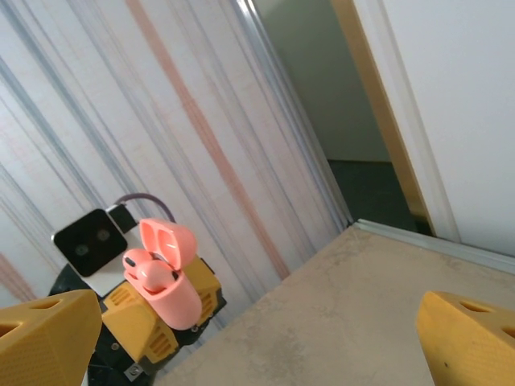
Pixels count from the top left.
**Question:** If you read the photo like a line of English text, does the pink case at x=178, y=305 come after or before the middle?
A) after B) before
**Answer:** B

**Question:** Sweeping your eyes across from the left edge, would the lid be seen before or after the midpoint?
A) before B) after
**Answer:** A

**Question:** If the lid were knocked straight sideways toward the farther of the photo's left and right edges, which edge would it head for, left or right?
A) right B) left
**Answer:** A

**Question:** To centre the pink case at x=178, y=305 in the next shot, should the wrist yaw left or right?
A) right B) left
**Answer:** B

